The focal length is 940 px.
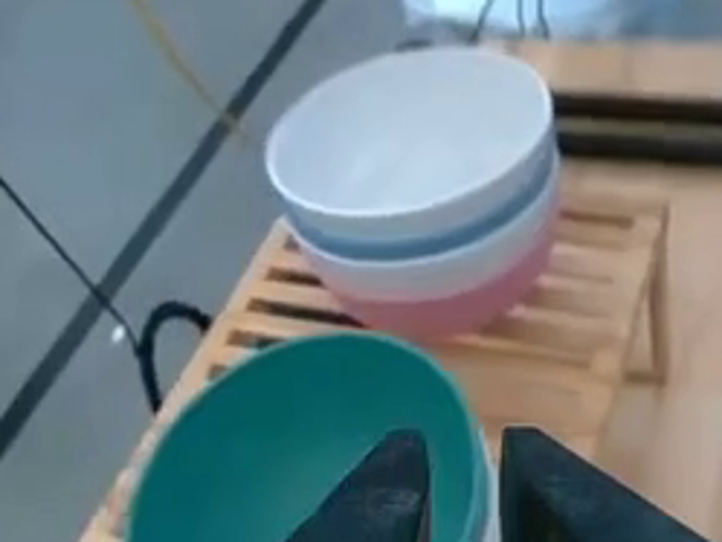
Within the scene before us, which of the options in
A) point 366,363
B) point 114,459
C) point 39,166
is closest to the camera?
point 366,363

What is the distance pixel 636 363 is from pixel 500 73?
28.5 cm

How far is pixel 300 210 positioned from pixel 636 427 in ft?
1.063

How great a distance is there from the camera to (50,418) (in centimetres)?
195.3

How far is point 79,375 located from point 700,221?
1.543 metres

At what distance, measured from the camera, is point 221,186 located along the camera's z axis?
7.557 ft

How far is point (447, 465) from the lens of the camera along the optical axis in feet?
1.239

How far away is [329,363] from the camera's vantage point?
40.4 cm

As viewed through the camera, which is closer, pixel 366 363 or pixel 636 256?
pixel 366 363

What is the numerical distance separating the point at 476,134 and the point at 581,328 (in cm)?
12.6

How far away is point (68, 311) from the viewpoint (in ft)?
7.101

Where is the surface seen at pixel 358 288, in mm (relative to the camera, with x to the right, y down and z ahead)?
(-1, 9, 483)

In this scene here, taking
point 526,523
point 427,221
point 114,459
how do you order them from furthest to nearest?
point 114,459 > point 427,221 > point 526,523

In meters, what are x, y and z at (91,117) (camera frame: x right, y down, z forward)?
(-0.747, -0.425, 2.653)

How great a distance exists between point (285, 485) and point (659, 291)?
1.046 ft

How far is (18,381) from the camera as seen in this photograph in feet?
6.735

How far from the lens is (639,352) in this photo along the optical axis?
0.703 meters

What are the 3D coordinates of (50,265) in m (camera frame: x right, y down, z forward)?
(-0.744, -0.012, 2.286)

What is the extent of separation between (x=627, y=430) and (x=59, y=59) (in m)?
2.636

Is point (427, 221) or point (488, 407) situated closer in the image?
point (427, 221)

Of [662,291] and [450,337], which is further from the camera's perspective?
[662,291]

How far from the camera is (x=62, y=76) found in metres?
2.854

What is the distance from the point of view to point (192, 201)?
7.510ft
